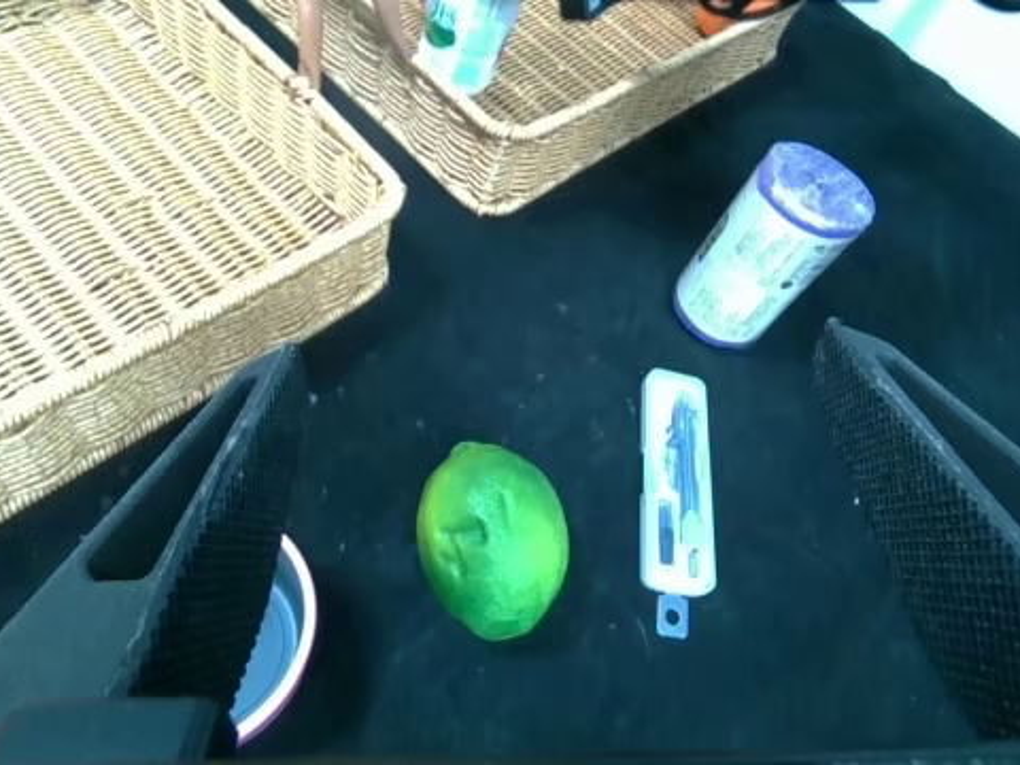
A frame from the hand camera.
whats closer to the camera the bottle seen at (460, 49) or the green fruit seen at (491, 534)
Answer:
the green fruit
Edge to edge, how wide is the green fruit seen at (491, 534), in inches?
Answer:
2.8 in
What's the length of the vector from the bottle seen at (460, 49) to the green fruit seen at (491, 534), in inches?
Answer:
11.5 in
